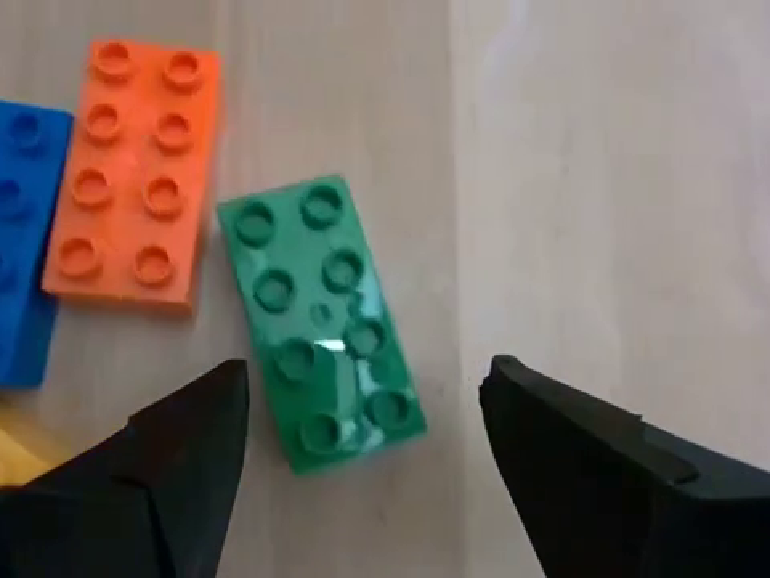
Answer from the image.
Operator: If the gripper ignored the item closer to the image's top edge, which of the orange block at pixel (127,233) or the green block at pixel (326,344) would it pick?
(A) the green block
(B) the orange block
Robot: A
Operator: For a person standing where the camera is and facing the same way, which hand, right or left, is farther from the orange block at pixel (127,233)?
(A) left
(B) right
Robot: B
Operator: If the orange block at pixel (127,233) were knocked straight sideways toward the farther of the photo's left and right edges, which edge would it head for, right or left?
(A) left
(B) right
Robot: B
